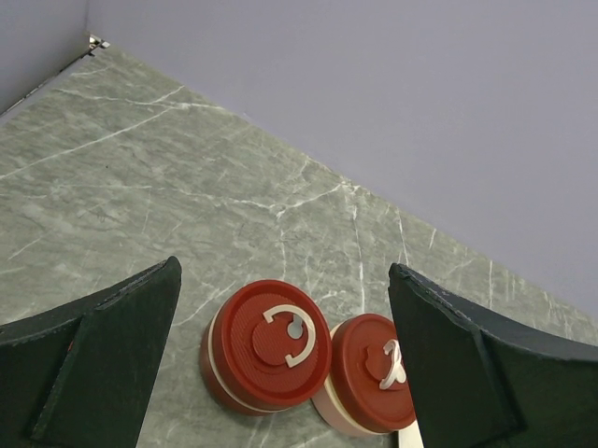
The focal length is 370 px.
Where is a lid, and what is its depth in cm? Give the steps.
Location: (273, 345)
Opposite edges: (243, 287), (300, 402)
Apparent span = sqrt((300 - 243)**2 + (402 - 287)**2) = 128 px
Physical span ~ 11.2 cm
Distance from the camera = focal length * physical span / apparent span = 370 * 11.2 / 128 = 32.4 cm
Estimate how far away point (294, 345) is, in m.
0.34
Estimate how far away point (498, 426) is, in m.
0.07
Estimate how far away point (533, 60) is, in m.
0.47
